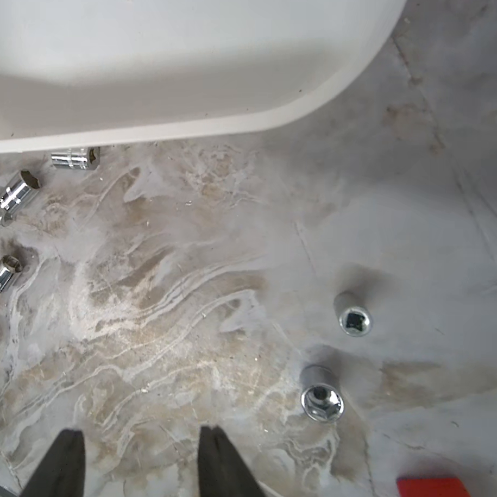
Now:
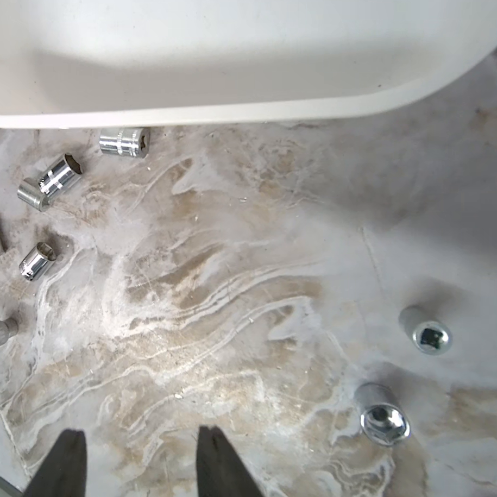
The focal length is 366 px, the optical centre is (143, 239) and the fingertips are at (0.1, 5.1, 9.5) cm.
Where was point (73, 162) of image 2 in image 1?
[30, 177]
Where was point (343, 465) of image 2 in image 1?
[294, 442]
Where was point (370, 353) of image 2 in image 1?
[311, 338]
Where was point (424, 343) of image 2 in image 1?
[350, 327]
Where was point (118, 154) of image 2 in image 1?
[70, 168]
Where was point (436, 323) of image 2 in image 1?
[360, 308]
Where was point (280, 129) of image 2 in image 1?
[216, 135]
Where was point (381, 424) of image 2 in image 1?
[321, 402]
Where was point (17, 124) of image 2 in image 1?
out of view
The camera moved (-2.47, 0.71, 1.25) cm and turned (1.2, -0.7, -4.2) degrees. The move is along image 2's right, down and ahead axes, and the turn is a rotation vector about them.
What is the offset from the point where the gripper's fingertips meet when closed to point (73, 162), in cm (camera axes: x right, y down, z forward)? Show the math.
Same point in image 1: (30, 177)
Lens distortion: small
Without the rotation = (30, 177) rotated by (-1.2, 0.7, 4.2) degrees = (40, 177)
Shift in x = 40 − 73 = -33 px
Pixels from centre = 40 − 143 = -103 px
Depth = (focal length × move right − pixels from centre × move ahead) / shift = (366 × (-2.47) − (-103) × 1.25) / (-33) = (-904.02 − (-128.75)) / (-33) = -775.27 / (-33) = 23.5 cm
Right of the camera ≈ -4.5 cm
Down from the camera ≈ -4.6 cm
From the fingertips = (right, down, depth) − fingertips = (-4.5, -4.6, 23.5) − (0.1, 5.1, 9.5) = (-4.6, -9.7, 14.0) cm
If I closed now, would that point be between the fingertips? no
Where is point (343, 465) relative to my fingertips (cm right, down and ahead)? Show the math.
Same point in image 1: (294, 442)
Lens distortion: small
Without the rotation = (294, 442) rotated by (-1.2, 0.7, 4.2) degrees = (285, 464)
Shift in x = 285 − 343 = -58 px
Pixels from centre = 285 − 143 = 142 px
Depth = (focal length × move right − pixels from centre × move ahead) / shift = (366 × (-2.47) − 142 × 1.25) / (-58) = (-904.02 − 177.5) / (-58) = -1081.52 / (-58) = 18.6 cm
Right of the camera ≈ 10.2 cm
Down from the camera ≈ 10.7 cm
From the fingertips = (right, down, depth) − fingertips = (10.2, 10.7, 18.6) − (0.1, 5.1, 9.5) = (10.1, 5.6, 9.1) cm
If I closed now, would that point be between the fingertips? no
